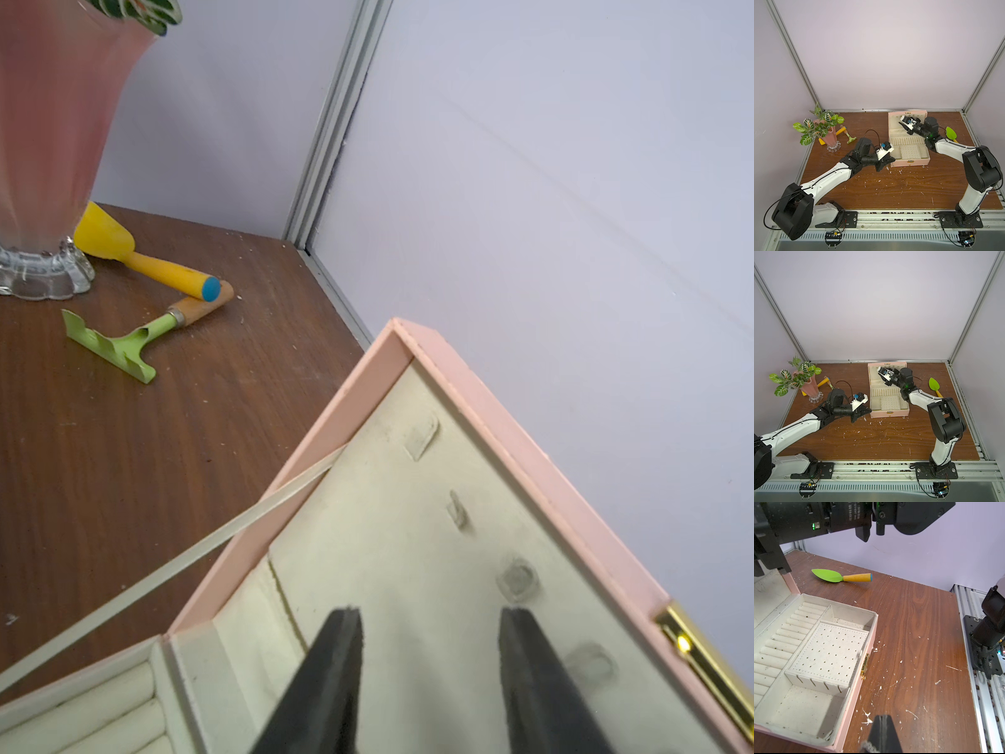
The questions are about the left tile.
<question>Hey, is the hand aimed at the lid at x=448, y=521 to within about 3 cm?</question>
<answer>Yes.</answer>
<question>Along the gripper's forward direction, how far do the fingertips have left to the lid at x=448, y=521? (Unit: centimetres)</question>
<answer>4</answer>
